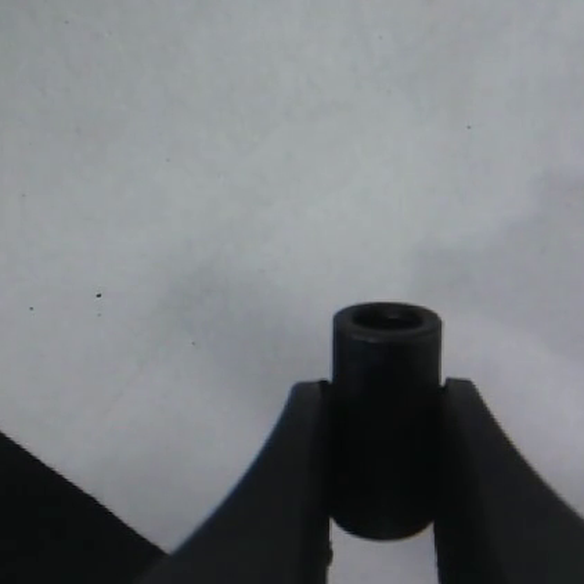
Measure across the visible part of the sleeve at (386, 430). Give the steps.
True size ≈ 4.1 cm
Opposite edges: (386, 302), (386, 539)
Size in the image = 539 − 302 = 237 px
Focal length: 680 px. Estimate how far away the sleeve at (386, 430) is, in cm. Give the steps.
Distance from the camera = focal length × true size / size in the image = 680 × 4.1 / 237 = 11.8 cm
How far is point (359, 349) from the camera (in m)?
0.108
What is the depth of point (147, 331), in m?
0.235
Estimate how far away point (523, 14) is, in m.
0.221
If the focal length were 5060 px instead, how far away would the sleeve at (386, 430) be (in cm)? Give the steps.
Distance from the camera = focal length × true size / size in the image = 5060 × 4.1 / 237 = 87.5 cm
